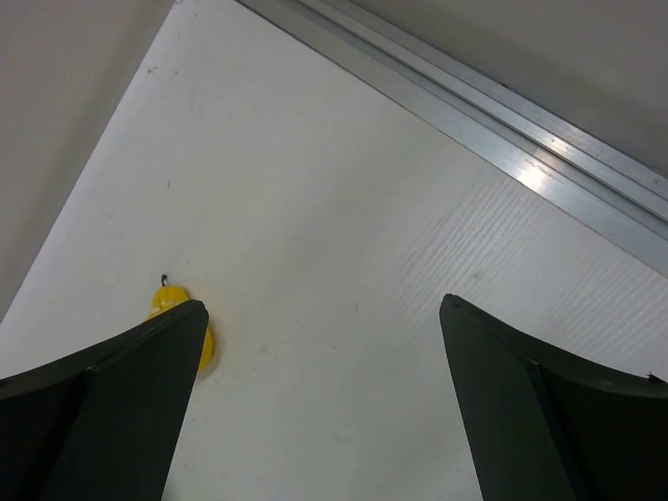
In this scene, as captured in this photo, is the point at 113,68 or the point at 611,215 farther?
the point at 113,68

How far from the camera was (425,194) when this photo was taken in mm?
300

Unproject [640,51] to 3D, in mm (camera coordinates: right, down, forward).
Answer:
(180, -120, 240)

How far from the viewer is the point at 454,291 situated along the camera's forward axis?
284 mm

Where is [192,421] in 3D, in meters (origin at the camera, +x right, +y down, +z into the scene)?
(-0.132, 0.154, 0.377)

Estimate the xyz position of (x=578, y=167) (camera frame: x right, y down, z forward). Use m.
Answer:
(0.157, -0.056, 0.263)

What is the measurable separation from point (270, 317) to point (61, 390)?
27.8cm

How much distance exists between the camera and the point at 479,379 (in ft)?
0.352

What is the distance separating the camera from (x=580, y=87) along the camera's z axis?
0.268 metres

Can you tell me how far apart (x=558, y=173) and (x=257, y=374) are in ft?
0.904

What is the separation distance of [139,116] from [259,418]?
0.352 m

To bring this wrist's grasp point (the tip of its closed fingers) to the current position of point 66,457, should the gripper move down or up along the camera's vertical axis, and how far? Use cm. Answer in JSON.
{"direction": "down", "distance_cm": 1.7}

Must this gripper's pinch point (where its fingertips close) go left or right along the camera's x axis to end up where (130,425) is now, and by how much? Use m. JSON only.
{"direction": "left", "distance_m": 0.043}

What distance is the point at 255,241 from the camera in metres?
0.364

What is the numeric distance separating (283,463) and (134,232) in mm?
284

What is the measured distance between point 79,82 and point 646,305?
21.67 inches

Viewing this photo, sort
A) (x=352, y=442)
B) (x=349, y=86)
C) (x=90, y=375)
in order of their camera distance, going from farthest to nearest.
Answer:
1. (x=349, y=86)
2. (x=352, y=442)
3. (x=90, y=375)

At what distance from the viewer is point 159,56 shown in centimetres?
45.5

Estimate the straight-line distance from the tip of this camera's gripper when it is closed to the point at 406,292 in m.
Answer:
0.160

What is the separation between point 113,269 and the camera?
0.450 metres

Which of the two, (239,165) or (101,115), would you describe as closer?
(239,165)

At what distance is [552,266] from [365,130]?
170 millimetres

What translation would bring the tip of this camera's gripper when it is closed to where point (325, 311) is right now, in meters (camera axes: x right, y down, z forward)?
(-0.003, 0.026, 0.177)

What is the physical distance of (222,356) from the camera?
0.368m

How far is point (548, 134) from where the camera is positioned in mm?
275

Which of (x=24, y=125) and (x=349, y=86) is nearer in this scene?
(x=349, y=86)

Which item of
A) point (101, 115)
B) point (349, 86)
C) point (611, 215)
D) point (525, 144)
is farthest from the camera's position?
point (101, 115)
